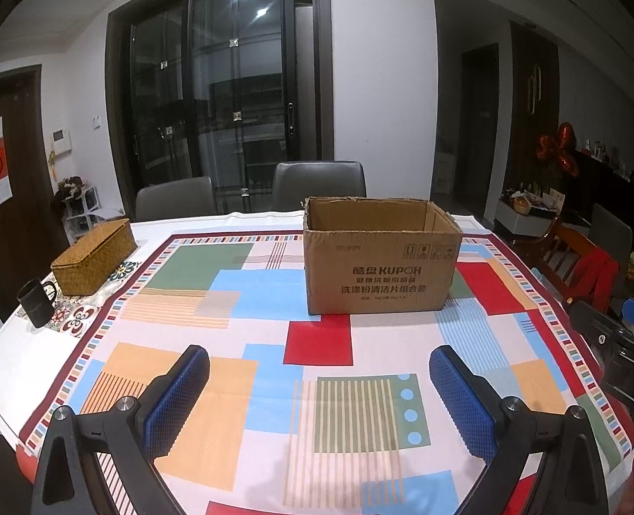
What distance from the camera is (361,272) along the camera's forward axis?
0.38 m

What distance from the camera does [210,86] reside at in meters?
1.34

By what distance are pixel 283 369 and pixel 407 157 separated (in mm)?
1424

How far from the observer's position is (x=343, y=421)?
268 millimetres

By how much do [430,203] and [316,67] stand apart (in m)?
1.24

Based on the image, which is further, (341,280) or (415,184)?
(415,184)

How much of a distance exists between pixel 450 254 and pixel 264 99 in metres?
1.48

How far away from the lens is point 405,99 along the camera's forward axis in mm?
1240

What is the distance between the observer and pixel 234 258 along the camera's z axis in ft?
1.97

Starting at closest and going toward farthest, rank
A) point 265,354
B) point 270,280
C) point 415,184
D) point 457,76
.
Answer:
1. point 265,354
2. point 270,280
3. point 415,184
4. point 457,76

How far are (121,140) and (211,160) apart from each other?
2.523ft

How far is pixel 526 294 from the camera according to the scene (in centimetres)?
44.0

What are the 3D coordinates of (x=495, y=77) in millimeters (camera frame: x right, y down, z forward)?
(1853, -1928, 1871)

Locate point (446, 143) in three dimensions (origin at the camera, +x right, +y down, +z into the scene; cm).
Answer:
(177.8, -160.6, 316.8)

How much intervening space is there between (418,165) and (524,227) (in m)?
1.36

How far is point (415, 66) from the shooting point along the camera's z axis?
1131mm

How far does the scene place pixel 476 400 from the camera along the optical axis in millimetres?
65

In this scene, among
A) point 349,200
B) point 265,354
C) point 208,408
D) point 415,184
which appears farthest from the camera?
point 415,184

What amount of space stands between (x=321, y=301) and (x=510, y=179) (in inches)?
104.41

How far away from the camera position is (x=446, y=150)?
3.19 m

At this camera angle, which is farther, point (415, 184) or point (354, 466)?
point (415, 184)

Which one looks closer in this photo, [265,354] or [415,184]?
[265,354]

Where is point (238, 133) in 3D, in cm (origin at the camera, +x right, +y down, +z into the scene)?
(-49.1, -77.6, 150.3)
